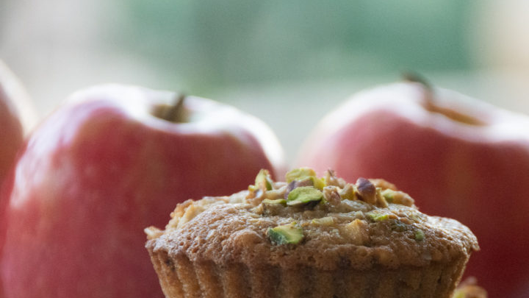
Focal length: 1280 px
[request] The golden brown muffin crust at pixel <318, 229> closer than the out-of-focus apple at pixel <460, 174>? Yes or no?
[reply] Yes.
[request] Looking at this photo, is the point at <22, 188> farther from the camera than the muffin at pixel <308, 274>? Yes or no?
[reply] Yes.
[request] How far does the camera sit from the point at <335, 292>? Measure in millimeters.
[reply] 274 millimeters.
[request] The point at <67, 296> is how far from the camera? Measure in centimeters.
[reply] 33.6 centimeters.
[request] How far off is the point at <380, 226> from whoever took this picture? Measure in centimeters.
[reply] 27.9 centimeters.
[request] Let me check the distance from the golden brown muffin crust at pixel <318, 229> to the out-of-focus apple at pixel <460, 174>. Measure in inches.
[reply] 5.0 inches.
